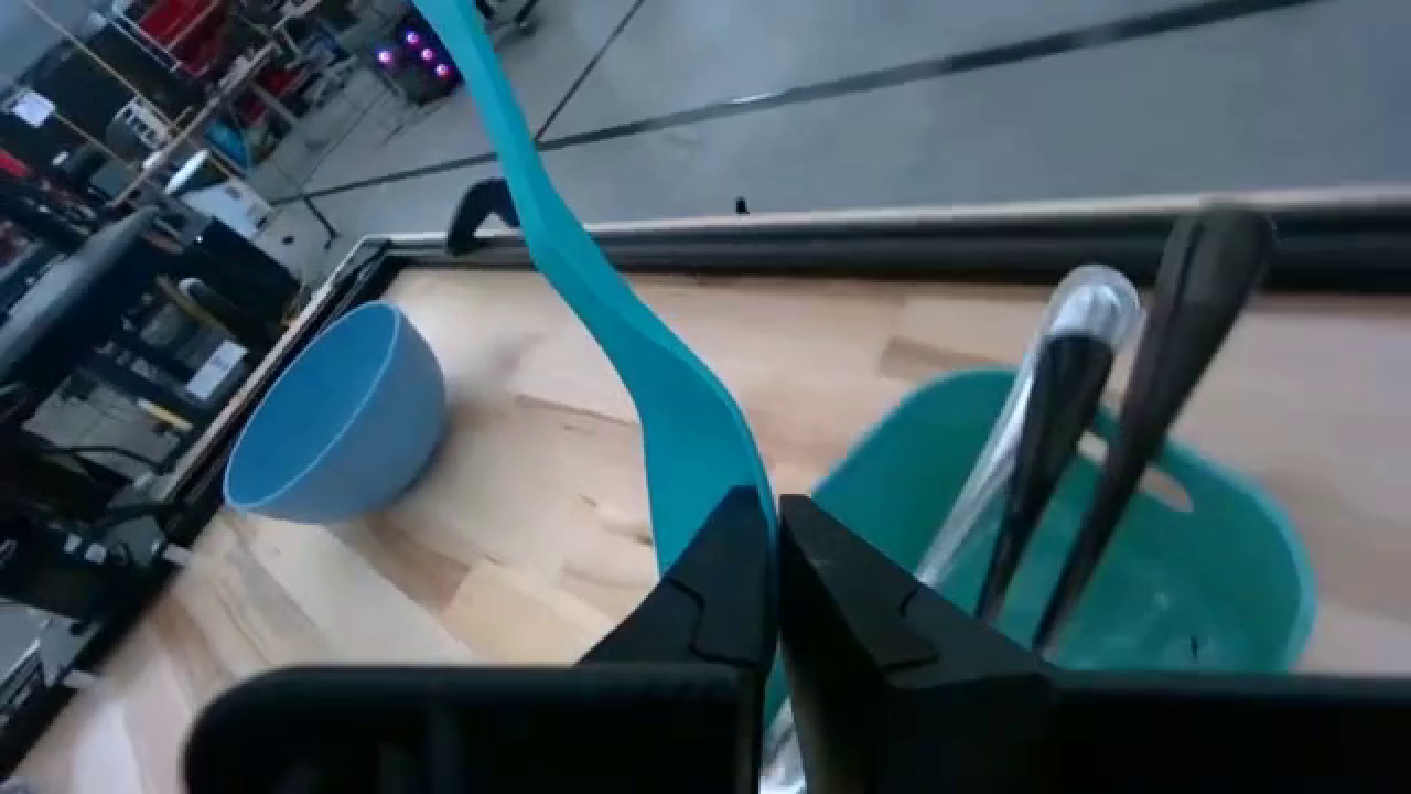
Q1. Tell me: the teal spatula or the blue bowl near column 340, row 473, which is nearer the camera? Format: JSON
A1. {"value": "teal spatula"}

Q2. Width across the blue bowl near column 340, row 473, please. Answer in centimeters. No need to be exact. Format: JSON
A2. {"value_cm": 13}

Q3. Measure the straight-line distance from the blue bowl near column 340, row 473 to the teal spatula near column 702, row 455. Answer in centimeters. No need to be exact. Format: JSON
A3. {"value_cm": 34}

